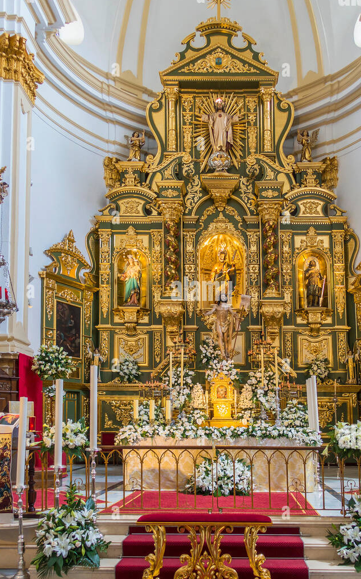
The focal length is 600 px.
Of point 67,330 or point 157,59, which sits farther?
point 157,59

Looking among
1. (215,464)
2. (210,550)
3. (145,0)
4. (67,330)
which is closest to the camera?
(210,550)

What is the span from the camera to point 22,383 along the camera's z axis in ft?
39.9

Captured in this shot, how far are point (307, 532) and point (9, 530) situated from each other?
350cm

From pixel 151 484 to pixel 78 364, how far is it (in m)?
7.25

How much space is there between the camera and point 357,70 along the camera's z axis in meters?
17.2

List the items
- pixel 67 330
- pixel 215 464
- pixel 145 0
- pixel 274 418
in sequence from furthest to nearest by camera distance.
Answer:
pixel 145 0
pixel 67 330
pixel 274 418
pixel 215 464

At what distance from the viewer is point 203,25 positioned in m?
18.3

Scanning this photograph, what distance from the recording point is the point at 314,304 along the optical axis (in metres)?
16.9

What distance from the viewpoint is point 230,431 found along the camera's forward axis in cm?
976

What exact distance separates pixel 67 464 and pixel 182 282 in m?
6.12

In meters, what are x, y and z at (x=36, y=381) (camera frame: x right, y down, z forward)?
(-3.09, 1.98, 13.03)

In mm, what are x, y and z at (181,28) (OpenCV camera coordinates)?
(40, -8735, 20674)

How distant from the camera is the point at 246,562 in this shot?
627 cm

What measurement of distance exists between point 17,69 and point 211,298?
7.76 meters

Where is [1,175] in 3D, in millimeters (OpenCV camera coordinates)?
(-3605, -2305, 12478)

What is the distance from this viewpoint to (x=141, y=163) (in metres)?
18.6

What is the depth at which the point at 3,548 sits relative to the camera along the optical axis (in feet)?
22.8

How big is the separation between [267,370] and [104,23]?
12.0m

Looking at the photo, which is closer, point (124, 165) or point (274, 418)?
point (274, 418)

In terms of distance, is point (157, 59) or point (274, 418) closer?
point (274, 418)

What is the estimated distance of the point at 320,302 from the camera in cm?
1697

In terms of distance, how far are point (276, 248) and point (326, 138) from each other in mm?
4484
